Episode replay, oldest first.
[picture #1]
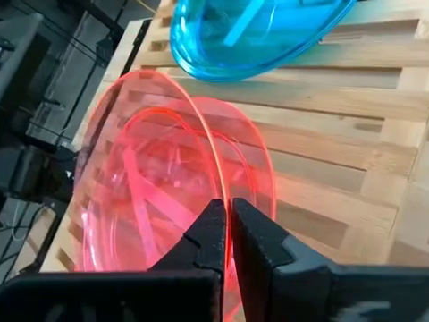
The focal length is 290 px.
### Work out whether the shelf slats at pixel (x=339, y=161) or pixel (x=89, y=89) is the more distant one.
pixel (x=89, y=89)

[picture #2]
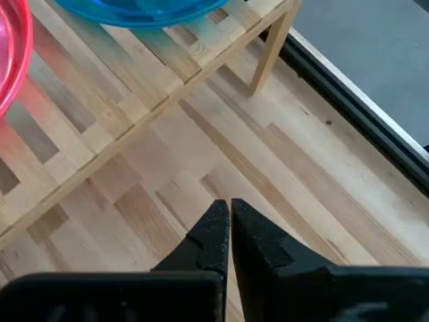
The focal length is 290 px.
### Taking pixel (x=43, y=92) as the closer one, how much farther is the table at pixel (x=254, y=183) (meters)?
0.166m

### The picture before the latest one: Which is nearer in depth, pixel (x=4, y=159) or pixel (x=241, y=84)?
pixel (x=241, y=84)

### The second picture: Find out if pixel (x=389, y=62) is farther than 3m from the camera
no

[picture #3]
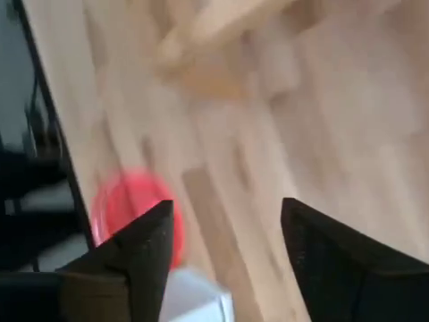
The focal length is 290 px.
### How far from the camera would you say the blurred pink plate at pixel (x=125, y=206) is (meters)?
0.423m

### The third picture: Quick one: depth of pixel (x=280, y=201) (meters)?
0.333m

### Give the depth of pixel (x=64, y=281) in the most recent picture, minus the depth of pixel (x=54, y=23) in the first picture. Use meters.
-3.085m

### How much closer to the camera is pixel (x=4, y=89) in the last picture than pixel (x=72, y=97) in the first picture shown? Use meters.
1.294m

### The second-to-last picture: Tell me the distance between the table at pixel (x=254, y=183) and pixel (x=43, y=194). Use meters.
0.228m

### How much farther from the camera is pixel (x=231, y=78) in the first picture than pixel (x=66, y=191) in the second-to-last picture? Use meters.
0.028m

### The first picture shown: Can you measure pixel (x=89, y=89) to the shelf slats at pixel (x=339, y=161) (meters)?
2.829m

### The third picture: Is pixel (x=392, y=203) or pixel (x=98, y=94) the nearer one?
pixel (x=392, y=203)

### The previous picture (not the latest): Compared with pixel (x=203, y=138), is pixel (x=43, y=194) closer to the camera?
yes

